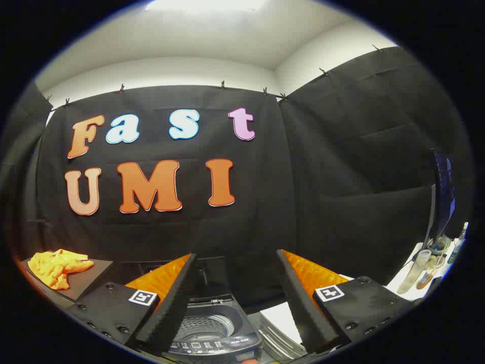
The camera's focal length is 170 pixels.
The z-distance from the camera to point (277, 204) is 1.26m.
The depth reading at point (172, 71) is 1.29m.
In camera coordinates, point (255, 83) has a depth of 1.66m.
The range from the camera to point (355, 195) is 0.93m.
